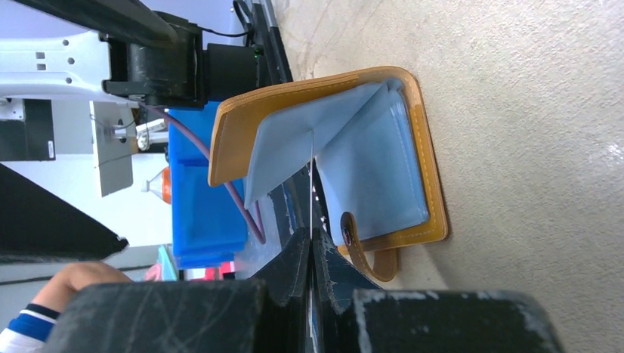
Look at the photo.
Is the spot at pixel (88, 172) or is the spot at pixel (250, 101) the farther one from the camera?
The spot at pixel (88, 172)
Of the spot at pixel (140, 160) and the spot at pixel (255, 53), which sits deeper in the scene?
The spot at pixel (140, 160)
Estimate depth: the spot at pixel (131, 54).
30.3 cm
